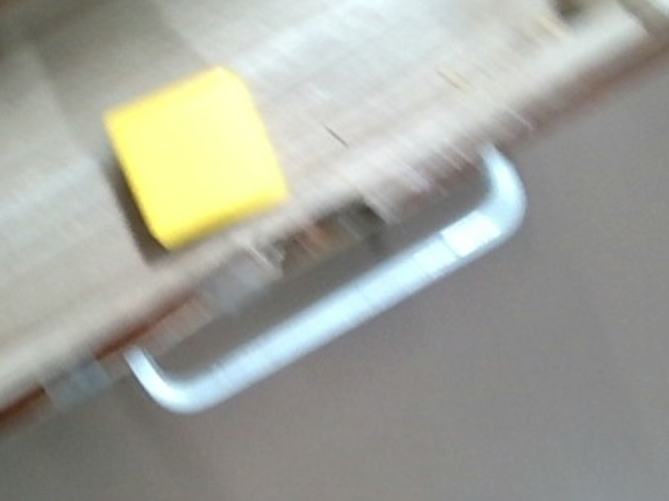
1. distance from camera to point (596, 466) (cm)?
48.6
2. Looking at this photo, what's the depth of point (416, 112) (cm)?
32.3
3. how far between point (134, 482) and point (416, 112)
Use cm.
27.3
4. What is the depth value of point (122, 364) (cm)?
25.2
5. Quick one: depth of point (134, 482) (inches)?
17.5
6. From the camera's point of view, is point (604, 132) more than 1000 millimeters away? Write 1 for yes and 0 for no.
0
